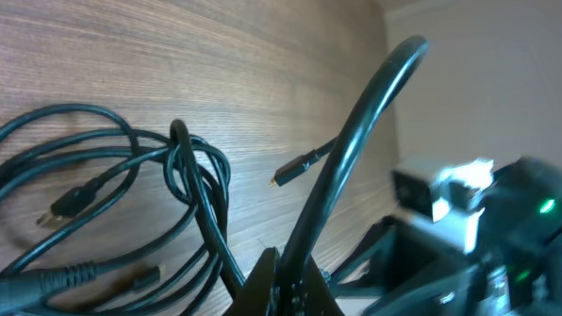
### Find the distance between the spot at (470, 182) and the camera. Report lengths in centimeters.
About 21.1cm.

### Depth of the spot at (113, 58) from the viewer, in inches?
Approximately 9.5in.

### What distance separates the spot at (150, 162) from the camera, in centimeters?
I'd estimate 26.0cm.

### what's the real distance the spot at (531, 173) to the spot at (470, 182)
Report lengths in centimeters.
That's roughly 6.7cm.

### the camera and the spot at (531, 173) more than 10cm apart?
yes

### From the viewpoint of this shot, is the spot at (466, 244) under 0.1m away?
no

